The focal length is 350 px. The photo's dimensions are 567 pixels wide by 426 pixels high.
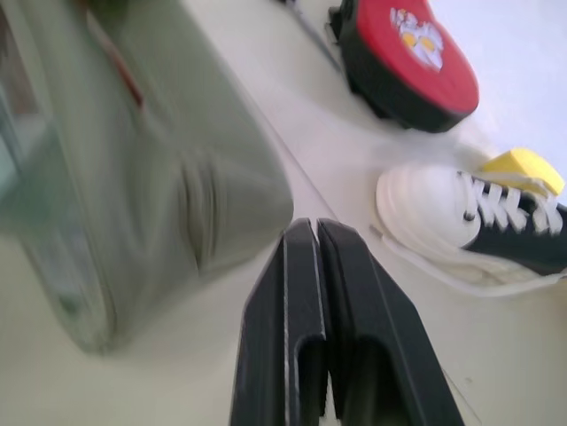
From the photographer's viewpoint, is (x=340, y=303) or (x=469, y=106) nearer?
(x=340, y=303)

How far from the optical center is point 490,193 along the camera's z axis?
352 millimetres

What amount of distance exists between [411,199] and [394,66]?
150 millimetres

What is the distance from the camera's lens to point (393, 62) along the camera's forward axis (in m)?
0.378

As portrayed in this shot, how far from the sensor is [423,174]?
1.138 ft

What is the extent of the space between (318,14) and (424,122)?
209mm

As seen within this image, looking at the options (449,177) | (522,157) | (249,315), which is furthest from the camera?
(522,157)

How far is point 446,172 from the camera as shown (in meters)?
0.353

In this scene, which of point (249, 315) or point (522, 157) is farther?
point (522, 157)

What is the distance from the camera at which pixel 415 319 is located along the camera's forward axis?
0.062 m

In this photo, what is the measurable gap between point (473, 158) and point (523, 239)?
0.688 feet

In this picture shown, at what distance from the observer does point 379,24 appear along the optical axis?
1.299 ft

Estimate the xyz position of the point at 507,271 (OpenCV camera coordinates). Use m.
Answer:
(0.243, 0.063, 0.369)

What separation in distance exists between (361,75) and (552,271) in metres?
0.288

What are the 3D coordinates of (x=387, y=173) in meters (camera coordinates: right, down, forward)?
(0.116, -0.041, 0.373)

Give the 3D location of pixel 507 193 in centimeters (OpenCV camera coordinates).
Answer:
(23.4, -1.8, 35.6)

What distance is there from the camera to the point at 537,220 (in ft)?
1.120

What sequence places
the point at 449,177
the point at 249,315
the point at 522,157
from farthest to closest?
1. the point at 522,157
2. the point at 449,177
3. the point at 249,315

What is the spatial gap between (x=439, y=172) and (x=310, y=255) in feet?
1.057

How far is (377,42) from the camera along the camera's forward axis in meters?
0.382

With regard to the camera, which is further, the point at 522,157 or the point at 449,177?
the point at 522,157

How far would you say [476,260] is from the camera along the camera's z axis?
14.13 inches

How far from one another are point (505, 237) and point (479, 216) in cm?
3.3
